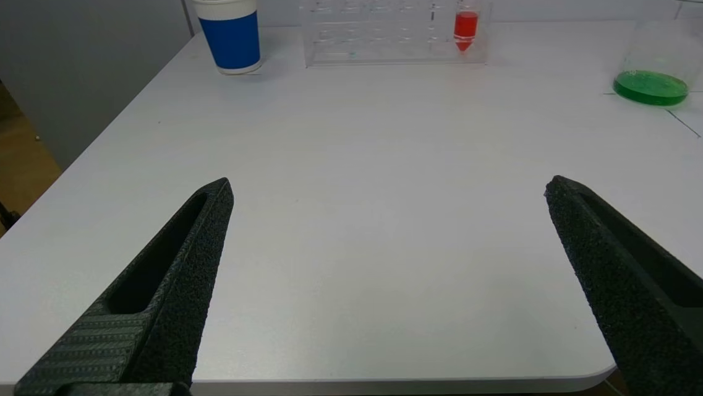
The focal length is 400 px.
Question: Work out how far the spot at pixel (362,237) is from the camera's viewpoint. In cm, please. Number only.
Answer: 29.4

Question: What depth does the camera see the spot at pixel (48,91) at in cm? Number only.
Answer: 84.0

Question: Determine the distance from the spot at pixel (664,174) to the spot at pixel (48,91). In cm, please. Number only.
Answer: 105.1

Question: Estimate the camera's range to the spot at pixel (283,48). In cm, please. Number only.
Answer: 59.0

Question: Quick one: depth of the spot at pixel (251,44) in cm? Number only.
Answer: 50.7

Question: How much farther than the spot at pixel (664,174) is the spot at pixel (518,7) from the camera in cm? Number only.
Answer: 29.8

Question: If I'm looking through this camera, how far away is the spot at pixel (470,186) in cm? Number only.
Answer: 33.1

